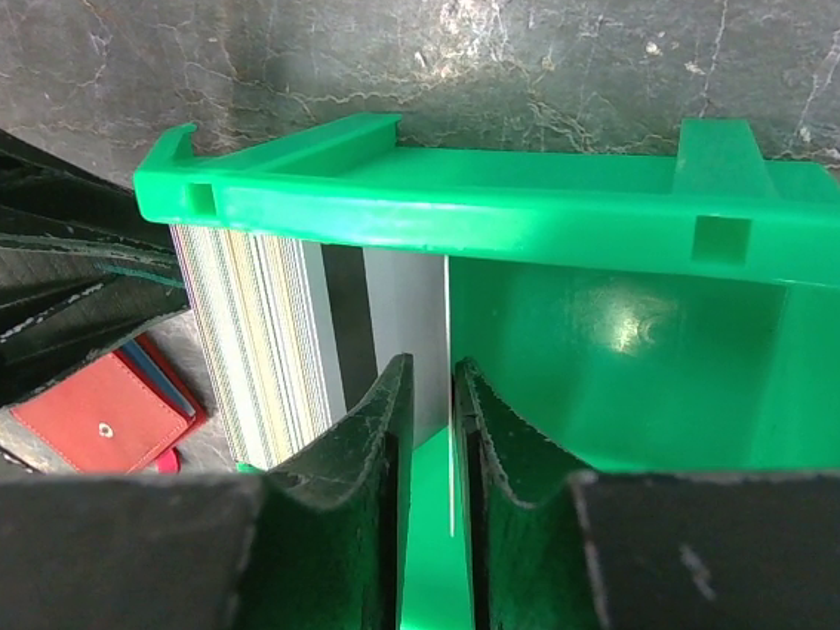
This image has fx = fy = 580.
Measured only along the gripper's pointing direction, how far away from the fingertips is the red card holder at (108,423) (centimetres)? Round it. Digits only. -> 5
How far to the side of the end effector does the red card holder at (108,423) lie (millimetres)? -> left 155
